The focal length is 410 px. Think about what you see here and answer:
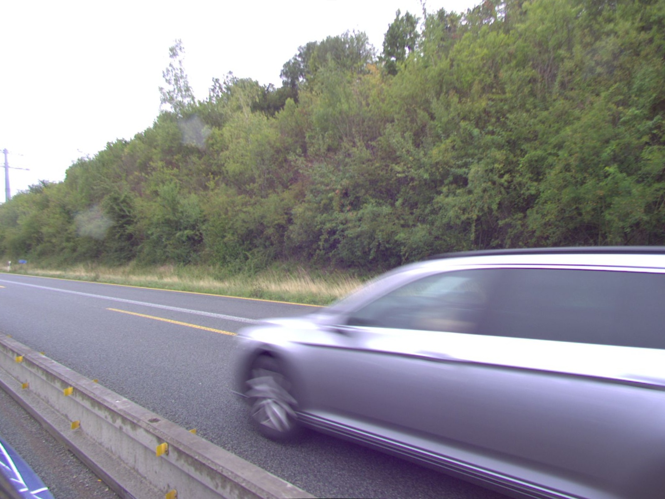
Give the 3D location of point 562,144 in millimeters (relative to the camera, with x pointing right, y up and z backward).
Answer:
(6836, 3015, -12277)

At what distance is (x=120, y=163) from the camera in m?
47.4

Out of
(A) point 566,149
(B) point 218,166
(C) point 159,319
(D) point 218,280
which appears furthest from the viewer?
(B) point 218,166

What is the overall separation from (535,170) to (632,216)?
10.7 ft

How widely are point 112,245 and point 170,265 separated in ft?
25.8

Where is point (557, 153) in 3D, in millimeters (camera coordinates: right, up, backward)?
(6242, 2586, -11467)

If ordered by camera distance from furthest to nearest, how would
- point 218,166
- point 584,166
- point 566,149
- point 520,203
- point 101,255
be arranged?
1. point 101,255
2. point 218,166
3. point 520,203
4. point 566,149
5. point 584,166

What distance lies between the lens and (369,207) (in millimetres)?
14089

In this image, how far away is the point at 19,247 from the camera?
46.8 m

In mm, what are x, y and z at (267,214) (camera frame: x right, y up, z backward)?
(-2890, 1508, -18340)

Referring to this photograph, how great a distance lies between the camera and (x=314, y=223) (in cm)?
1607

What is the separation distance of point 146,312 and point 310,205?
9.36 meters

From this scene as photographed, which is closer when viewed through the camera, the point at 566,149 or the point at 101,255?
the point at 566,149

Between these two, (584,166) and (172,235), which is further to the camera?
(172,235)

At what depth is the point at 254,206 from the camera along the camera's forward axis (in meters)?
21.5

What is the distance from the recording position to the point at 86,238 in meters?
33.5

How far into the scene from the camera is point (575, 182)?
34.3 feet

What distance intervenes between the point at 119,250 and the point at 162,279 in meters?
10.3

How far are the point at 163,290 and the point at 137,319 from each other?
27.3ft

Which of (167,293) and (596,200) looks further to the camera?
(167,293)

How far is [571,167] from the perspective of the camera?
34.1 ft

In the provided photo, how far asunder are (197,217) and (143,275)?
511 centimetres

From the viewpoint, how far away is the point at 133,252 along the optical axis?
29.2 metres
